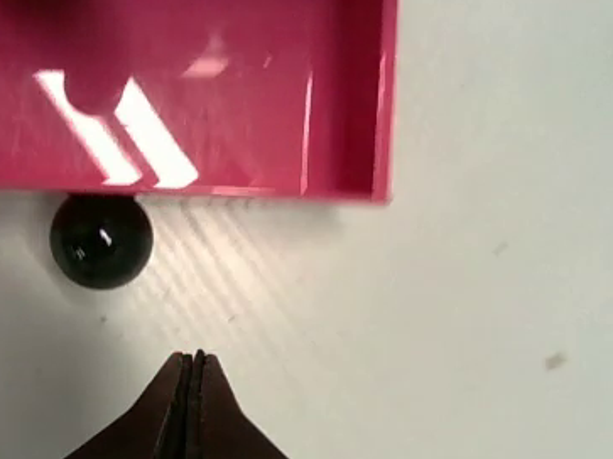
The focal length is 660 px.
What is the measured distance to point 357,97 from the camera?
0.712 feet

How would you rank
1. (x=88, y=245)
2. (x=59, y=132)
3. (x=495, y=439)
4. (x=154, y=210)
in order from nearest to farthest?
1. (x=88, y=245)
2. (x=59, y=132)
3. (x=154, y=210)
4. (x=495, y=439)

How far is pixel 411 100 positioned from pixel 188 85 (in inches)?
3.48

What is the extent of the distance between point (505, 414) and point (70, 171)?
7.80 inches

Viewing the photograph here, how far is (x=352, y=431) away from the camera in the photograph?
25.6 cm

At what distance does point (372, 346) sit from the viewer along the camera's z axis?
0.847 ft

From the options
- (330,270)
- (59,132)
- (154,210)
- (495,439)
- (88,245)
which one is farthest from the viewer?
(495,439)

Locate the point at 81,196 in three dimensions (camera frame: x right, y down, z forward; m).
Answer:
(-0.064, -0.009, 0.183)

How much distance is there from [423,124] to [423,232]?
1.61 inches

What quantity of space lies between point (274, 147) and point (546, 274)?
0.13 m

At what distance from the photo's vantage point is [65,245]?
182mm

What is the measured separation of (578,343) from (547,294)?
27mm

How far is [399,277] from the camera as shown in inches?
10.29

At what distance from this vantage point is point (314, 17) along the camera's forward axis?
22.9 centimetres

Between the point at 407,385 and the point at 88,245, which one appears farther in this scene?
the point at 407,385

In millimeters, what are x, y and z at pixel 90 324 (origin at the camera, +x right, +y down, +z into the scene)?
(-75, 33, 222)

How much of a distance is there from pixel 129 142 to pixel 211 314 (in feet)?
0.22

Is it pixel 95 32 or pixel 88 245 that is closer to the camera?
pixel 88 245

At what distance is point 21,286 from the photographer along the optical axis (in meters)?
0.21

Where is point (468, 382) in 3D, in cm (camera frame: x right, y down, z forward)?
(6.5, 6.2, 27.3)

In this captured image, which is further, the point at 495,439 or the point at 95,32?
the point at 495,439

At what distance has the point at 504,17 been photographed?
0.27 metres

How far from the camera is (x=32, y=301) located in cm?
21.5
